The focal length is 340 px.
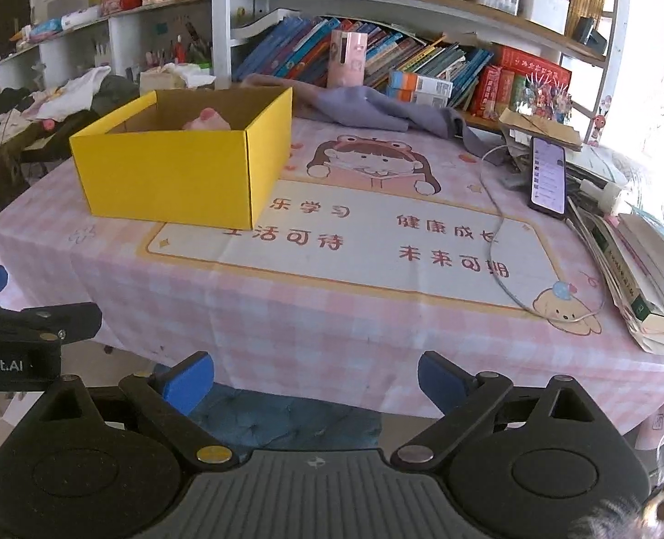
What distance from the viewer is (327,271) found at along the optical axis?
334mm

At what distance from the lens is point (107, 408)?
7.0 centimetres

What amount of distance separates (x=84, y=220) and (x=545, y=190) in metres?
0.708

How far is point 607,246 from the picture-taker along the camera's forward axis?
400 millimetres

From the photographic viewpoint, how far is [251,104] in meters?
0.463

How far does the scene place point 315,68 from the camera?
742 mm

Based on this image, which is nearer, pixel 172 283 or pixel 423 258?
pixel 172 283

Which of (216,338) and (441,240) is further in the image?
(441,240)

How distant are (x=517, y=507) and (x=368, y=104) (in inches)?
28.14

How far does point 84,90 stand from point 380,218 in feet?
2.737

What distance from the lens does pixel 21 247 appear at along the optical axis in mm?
336

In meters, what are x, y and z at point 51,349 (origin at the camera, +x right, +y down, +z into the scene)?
(-0.089, 0.025, 0.080)

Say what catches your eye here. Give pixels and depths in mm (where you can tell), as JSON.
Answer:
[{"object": "bookshelf", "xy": [417, 61], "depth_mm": 690}, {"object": "white cable", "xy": [491, 244]}, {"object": "phone", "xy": [548, 175], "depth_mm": 498}, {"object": "purple cloth", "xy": [371, 106], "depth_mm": 645}]

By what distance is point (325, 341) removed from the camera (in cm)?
32.0

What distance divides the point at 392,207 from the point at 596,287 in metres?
0.308

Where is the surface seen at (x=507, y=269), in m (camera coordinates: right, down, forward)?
(0.207, -0.001, 0.365)

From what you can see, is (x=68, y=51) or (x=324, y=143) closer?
(x=324, y=143)

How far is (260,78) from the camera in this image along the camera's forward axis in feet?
2.187
